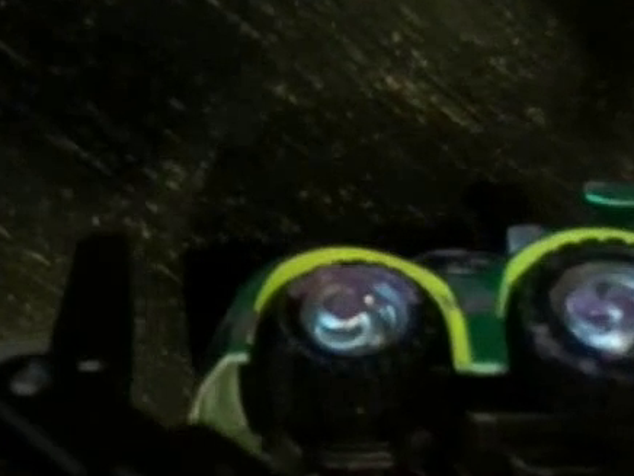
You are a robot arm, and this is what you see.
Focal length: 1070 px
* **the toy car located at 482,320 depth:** 167 millimetres
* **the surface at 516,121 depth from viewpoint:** 208 millimetres
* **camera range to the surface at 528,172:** 211 millimetres
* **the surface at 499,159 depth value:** 209 millimetres
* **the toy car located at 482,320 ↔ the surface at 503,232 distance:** 50 millimetres
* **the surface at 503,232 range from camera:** 213 millimetres
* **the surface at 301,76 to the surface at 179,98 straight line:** 23 millimetres
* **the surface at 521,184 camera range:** 212 millimetres
